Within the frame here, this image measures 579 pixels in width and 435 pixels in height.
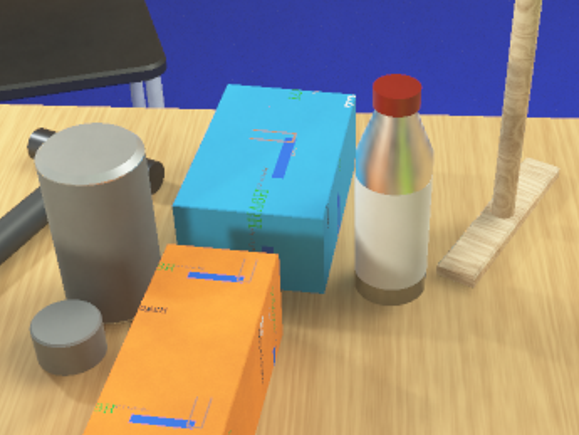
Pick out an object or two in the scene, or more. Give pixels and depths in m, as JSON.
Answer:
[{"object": "box", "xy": [272, 180], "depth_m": 0.712}]

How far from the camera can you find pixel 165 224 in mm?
787

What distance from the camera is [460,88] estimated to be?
2662 mm

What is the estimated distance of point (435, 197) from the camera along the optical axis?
2.636ft

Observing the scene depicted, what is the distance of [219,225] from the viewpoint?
2.286ft

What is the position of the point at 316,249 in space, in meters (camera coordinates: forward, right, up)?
(0.694, 0.018, -0.022)

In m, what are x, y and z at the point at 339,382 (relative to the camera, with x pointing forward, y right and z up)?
(0.651, 0.032, -0.105)

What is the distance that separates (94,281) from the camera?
26.52 inches

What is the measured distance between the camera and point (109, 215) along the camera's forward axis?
644 millimetres

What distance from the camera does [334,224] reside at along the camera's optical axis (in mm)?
741

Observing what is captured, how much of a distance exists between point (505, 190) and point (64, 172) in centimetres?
31.3

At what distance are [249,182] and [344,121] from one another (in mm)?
102

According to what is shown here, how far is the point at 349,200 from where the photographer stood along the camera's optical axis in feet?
2.636
